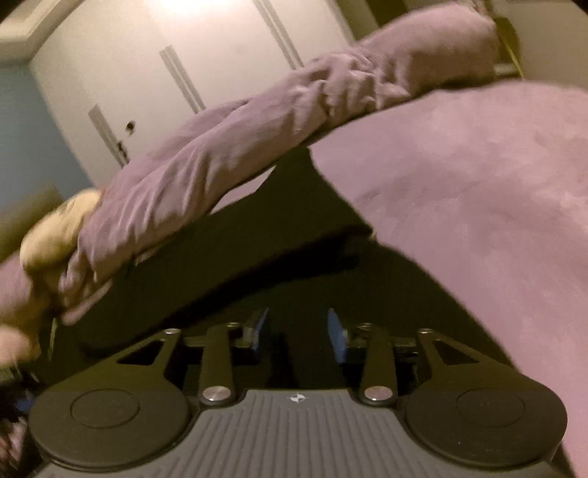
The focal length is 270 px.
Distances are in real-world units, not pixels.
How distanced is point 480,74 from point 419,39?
0.478 ft

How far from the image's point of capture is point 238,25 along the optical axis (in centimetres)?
146.4

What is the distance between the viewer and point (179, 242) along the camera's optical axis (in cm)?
37.7

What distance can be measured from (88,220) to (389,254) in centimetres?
67.2

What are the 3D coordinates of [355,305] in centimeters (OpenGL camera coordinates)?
(3.2, -3.2, -15.0)

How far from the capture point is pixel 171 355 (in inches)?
2.81

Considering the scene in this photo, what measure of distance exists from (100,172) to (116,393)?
2.608 m

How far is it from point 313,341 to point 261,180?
1.265 ft

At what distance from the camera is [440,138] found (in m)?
0.286

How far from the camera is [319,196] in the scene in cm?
25.0

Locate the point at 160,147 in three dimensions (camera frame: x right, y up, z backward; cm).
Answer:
(-44.2, 32.4, -75.8)

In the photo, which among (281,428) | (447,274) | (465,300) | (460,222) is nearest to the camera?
(281,428)

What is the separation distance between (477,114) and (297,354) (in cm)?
38.9

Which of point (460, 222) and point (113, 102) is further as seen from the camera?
point (113, 102)

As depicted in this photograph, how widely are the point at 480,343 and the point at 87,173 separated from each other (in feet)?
9.027

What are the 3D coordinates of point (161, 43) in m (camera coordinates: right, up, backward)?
(-1.032, 1.541, -1.437)

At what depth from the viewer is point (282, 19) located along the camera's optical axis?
1475 mm

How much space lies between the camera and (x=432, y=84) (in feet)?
1.415

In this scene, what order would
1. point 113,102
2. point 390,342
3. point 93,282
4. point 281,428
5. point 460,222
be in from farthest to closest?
point 113,102 > point 93,282 > point 460,222 > point 390,342 > point 281,428

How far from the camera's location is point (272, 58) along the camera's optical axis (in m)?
1.651

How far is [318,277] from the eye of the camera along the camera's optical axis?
0.195 metres

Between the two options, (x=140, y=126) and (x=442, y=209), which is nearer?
(x=442, y=209)
